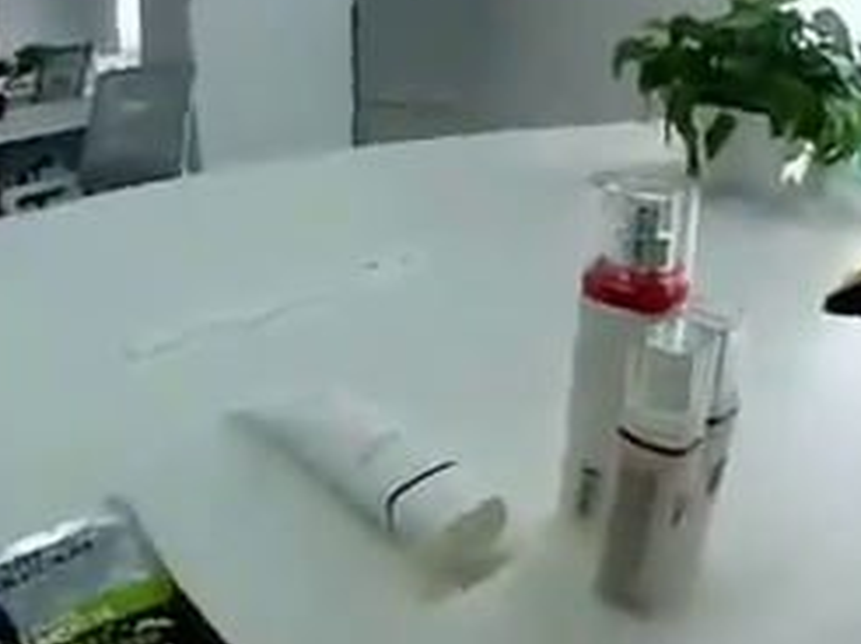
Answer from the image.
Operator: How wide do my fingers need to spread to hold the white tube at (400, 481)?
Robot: roughly 1.7 inches
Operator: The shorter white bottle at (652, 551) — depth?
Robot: roughly 10.9 inches
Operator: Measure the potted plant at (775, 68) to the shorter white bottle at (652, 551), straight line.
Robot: roughly 33.5 inches
